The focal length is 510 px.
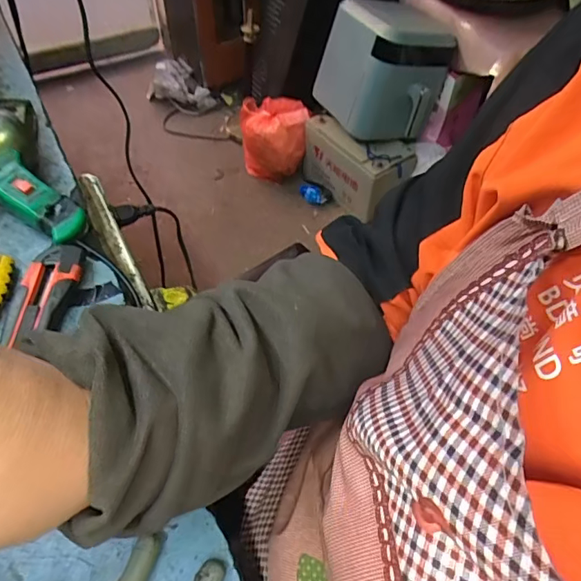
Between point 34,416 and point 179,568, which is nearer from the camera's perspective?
point 34,416

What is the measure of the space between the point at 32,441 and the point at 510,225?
200 millimetres

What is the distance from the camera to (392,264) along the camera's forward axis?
30.7cm

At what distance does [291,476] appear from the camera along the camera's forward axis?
0.366 metres

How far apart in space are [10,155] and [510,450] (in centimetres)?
46.5

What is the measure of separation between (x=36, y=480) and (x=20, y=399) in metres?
0.030

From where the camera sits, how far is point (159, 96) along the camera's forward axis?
207.1 centimetres

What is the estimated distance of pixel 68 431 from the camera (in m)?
0.193

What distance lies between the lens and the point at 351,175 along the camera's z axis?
155.4cm

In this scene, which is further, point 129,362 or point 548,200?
point 129,362

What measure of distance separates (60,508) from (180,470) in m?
0.048

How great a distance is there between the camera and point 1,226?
454 mm

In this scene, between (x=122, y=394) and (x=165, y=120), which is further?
(x=165, y=120)

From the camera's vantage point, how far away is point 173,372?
0.737 ft

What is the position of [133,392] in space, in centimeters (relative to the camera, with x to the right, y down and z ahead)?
(-6.6, 4.3, 21.3)

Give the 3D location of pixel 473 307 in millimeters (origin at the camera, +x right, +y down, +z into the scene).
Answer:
(78, 7, 214)

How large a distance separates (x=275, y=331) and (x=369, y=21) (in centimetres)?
148.1

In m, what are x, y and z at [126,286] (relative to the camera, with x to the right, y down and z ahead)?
(-0.136, -0.003, 0.419)

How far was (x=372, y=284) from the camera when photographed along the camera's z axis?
1.044ft

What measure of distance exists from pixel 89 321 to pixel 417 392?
5.98 inches

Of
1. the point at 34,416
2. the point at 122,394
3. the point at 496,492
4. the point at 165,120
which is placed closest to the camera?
the point at 496,492

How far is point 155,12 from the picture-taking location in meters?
2.180

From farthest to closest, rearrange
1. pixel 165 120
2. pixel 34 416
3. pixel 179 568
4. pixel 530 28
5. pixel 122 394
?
pixel 165 120 → pixel 530 28 → pixel 179 568 → pixel 122 394 → pixel 34 416
